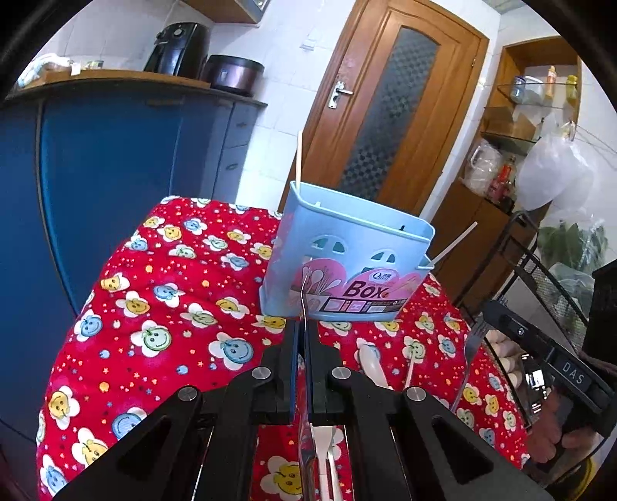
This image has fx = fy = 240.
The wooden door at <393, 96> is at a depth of 105 cm.
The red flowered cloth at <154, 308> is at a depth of 21 cm.
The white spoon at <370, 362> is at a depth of 24 cm.
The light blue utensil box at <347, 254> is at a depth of 22 cm.
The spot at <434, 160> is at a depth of 121 cm.
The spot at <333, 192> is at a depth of 24 cm.
